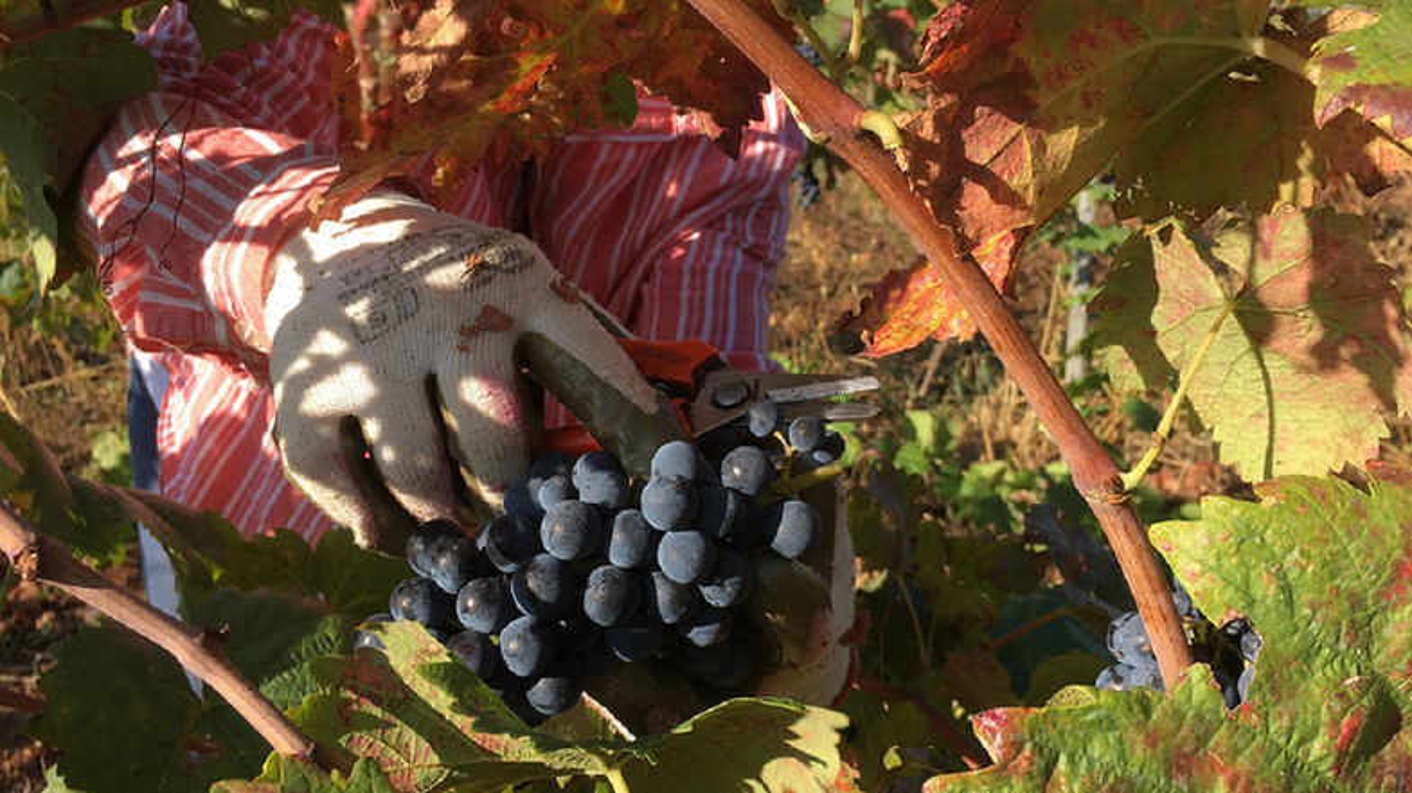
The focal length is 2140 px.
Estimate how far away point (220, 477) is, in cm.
86.2
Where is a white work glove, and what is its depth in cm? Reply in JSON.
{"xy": [430, 364], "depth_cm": 61.5}
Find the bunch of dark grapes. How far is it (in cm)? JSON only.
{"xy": [617, 563], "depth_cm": 54.0}
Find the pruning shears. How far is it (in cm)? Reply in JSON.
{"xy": [725, 389], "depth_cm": 61.4}
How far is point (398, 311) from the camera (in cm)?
61.8
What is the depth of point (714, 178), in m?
0.880
